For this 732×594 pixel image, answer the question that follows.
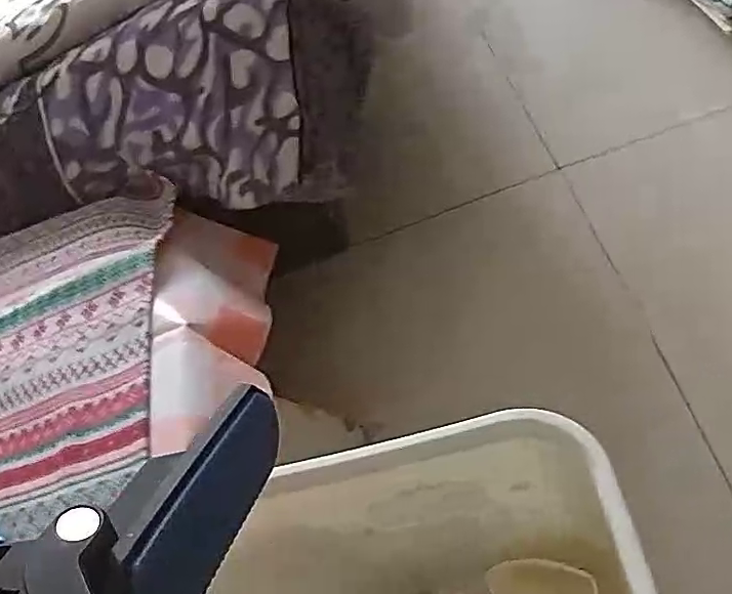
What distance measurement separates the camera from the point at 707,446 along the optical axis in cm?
48.1

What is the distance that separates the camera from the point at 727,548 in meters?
0.428

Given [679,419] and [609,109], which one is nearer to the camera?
[679,419]

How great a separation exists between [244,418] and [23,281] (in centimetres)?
52.1

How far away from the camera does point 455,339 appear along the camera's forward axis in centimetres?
64.6

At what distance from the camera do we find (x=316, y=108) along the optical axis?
1.917 ft

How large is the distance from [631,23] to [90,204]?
0.800 meters

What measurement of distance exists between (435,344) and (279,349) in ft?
0.606

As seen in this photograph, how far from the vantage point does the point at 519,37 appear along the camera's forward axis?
3.013 ft

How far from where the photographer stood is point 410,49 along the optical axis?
1000 mm

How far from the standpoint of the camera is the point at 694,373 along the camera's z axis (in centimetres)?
52.1

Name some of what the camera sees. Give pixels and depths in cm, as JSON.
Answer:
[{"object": "bed", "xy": [128, 41], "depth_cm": 54.8}]

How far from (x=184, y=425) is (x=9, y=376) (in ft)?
0.669

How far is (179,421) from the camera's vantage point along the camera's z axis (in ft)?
1.222

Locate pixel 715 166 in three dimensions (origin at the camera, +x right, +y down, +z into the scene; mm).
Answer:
(398, -148, 637)

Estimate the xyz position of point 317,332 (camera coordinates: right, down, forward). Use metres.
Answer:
(-0.056, 0.040, 0.716)

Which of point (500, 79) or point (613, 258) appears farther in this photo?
point (500, 79)
